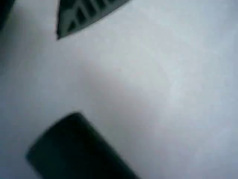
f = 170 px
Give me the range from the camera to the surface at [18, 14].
About 12.2 centimetres.

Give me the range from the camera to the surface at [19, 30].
About 12.7 centimetres.

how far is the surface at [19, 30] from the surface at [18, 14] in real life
About 1.1 centimetres.

